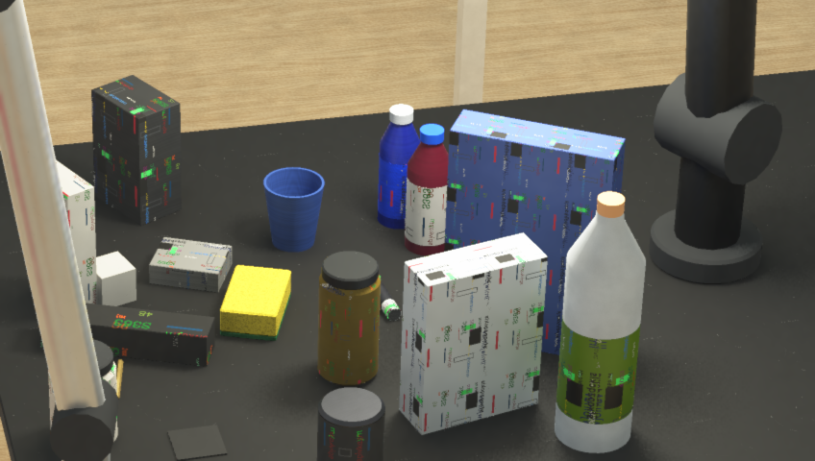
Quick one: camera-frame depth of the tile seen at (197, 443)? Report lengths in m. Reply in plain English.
Seen from the camera, the tile seen at (197, 443) lies at a depth of 3.18 m.
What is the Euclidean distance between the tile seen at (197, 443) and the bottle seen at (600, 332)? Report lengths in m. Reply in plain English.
The tile seen at (197, 443) and the bottle seen at (600, 332) are 0.48 m apart.
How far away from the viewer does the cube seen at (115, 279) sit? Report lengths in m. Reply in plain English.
From where the picture was taken, the cube seen at (115, 279) is about 3.40 m away.
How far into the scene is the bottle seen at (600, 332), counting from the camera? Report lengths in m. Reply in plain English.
From the lens, the bottle seen at (600, 332) is about 3.11 m away.
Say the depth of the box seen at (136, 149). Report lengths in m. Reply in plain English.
The distance from the camera to the box seen at (136, 149) is 3.53 m.
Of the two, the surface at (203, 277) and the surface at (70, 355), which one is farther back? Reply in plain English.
Between the surface at (203, 277) and the surface at (70, 355), the one lying at greater depth is the surface at (203, 277).
